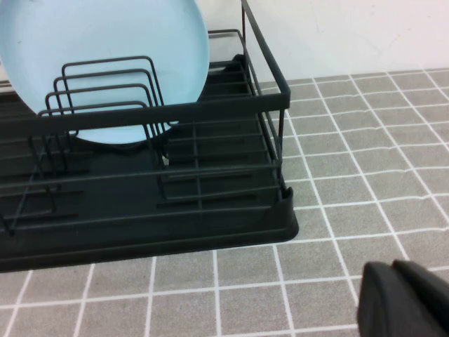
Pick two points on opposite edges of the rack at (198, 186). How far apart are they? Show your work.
Actual size ~ 13.7 cm
Edge pixels: (131, 56), (153, 254)
Size in pixels = sqrt((153 - 131)**2 + (254 - 56)**2) = 199 px
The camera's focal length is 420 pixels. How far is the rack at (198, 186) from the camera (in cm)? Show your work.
Distance = focal length * actual size / size in pixels = 420 * 13.7 / 199 = 28.9 cm
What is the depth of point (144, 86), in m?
0.30
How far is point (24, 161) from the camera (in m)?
0.34
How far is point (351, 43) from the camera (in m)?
0.42
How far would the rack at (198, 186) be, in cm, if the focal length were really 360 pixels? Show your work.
Distance = focal length * actual size / size in pixels = 360 * 13.7 / 199 = 24.8 cm
